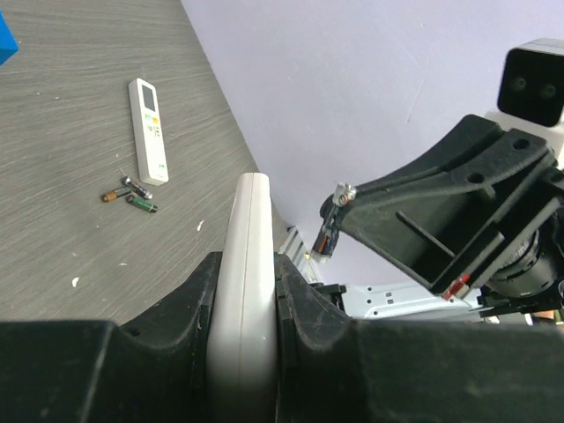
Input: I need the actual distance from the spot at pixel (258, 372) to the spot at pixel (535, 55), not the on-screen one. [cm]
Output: 24.4
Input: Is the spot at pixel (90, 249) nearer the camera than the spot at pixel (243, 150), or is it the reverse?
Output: spot at pixel (90, 249)
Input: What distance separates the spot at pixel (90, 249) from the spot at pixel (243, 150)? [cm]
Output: 45.5
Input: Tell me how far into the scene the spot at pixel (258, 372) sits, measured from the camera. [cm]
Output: 8.6
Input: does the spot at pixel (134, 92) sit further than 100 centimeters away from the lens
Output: No.
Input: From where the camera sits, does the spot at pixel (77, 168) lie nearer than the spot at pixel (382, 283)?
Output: Yes.
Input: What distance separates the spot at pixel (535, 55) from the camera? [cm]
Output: 23.0
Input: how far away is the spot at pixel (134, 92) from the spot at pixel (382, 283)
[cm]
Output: 66.5
